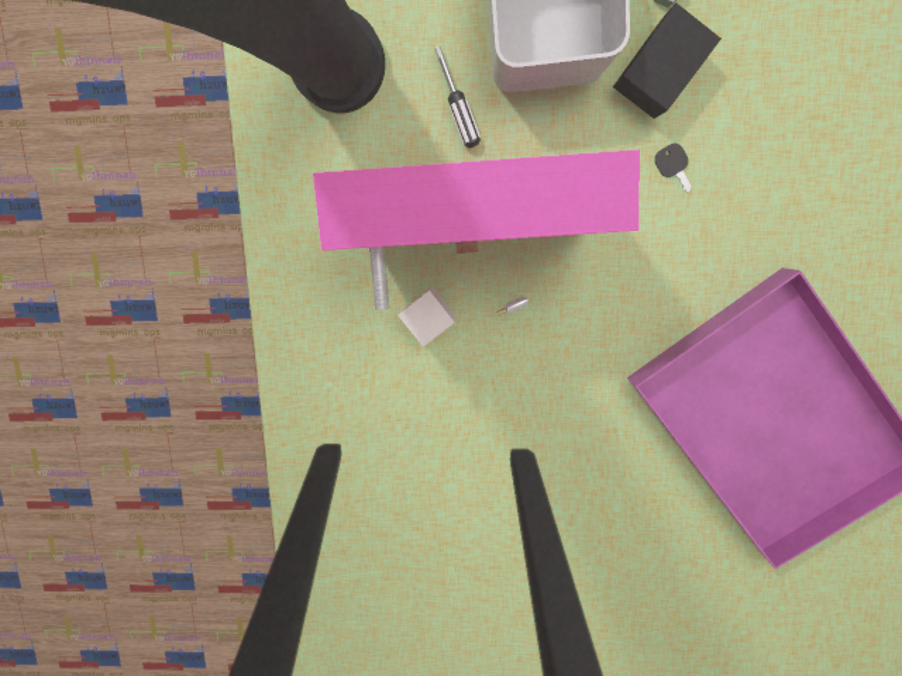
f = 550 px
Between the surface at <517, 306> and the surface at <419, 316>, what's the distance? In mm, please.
101
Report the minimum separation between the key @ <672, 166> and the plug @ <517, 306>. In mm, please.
175
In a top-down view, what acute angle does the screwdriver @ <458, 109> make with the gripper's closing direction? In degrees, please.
66
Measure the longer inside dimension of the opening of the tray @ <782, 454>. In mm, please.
249
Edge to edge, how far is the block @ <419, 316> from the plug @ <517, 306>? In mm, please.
42
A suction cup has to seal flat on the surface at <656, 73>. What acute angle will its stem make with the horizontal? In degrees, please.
90
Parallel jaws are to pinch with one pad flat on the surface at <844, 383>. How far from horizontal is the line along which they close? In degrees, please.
90
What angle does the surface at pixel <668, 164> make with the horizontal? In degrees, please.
0
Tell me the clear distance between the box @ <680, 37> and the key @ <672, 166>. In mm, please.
28
